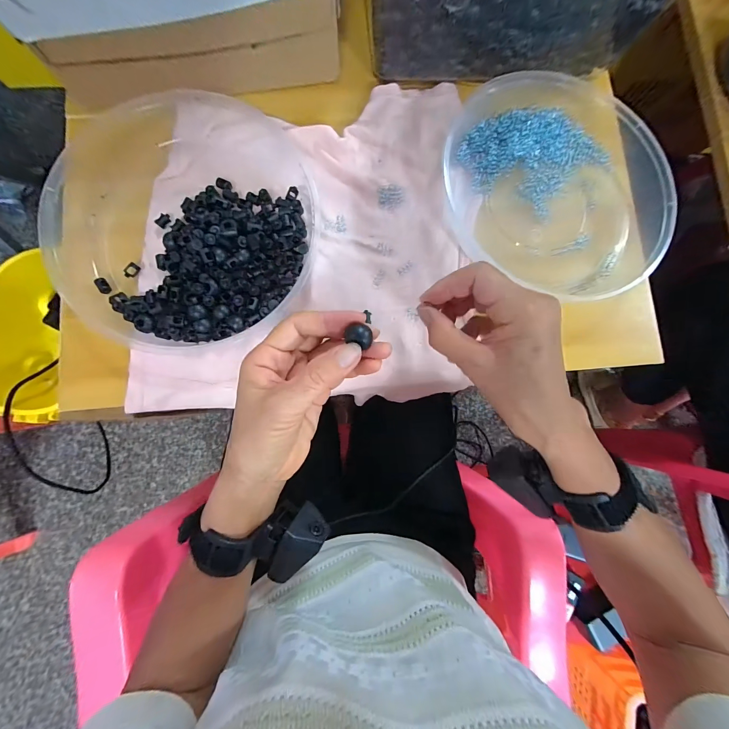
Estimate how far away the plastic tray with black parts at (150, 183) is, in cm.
28.6
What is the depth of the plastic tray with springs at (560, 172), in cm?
31.6
